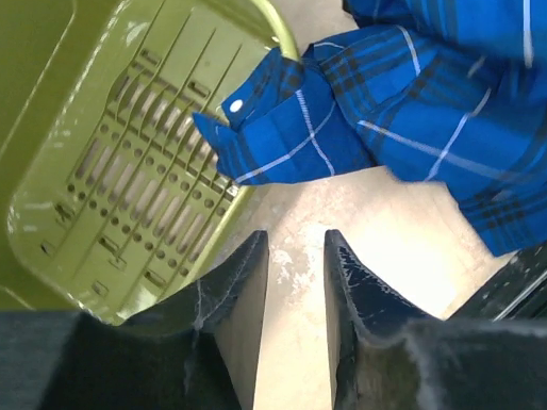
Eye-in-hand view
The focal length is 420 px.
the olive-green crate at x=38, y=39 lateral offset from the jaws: Left by 25 cm.
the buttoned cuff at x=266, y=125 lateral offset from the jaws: Left by 2 cm.
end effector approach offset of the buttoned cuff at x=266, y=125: 11 cm.
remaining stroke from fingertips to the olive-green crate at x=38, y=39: 27 cm.
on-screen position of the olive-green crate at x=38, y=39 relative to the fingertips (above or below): Above.
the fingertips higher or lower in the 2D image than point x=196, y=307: Higher.
